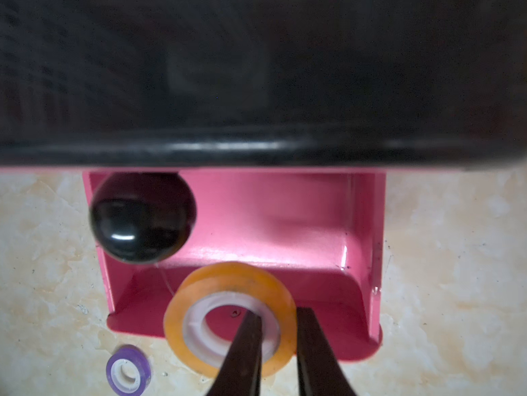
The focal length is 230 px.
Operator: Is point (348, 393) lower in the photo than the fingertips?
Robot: Yes
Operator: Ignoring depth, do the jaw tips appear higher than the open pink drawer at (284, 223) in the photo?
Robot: No
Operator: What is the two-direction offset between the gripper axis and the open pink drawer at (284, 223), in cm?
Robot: 0.4 to the right; 0.0 up
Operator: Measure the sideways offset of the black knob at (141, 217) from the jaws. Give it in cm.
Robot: 4.1 to the left
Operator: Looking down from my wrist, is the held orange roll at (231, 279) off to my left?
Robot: Yes
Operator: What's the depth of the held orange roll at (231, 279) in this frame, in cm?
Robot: 8.7
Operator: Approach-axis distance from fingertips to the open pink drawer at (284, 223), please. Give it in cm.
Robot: 7.5
